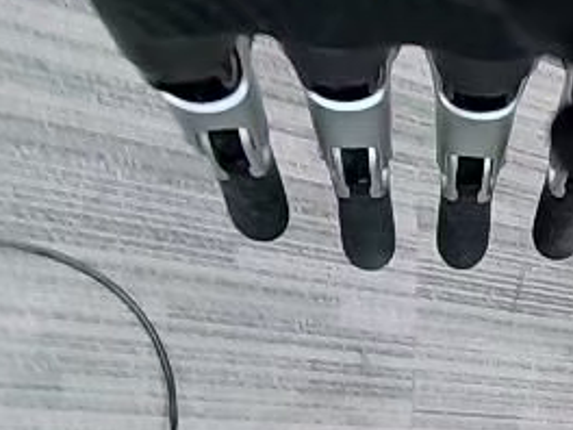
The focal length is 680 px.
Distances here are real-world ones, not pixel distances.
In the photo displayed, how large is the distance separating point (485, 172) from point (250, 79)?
6.2 centimetres

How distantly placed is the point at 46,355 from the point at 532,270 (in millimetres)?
402

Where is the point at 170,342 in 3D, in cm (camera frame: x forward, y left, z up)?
(54.5, 8.6, -9.7)

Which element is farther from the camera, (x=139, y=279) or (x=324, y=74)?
(x=139, y=279)

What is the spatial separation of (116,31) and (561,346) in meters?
0.575

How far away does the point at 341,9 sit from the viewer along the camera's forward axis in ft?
0.273

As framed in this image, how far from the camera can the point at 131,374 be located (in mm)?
534

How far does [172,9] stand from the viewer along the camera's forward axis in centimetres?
9.1

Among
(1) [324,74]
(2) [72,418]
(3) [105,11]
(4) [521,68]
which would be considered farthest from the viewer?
(2) [72,418]

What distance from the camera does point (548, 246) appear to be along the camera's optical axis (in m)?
0.182

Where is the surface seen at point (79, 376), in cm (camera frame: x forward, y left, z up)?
(52.9, 14.6, -11.9)

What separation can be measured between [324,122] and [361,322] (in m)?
0.424

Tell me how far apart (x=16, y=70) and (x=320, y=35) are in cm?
53.2

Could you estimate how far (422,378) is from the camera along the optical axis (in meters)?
0.565

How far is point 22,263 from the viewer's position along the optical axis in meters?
0.545

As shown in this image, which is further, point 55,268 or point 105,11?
point 55,268

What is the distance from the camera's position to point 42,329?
534 mm

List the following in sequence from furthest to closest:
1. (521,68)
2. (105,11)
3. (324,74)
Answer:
(324,74)
(521,68)
(105,11)

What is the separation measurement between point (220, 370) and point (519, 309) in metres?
0.269

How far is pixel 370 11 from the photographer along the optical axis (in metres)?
0.083

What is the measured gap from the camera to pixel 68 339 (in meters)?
0.535

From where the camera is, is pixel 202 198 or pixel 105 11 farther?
pixel 202 198

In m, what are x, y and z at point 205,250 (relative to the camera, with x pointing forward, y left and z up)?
(0.568, 0.061, -0.030)
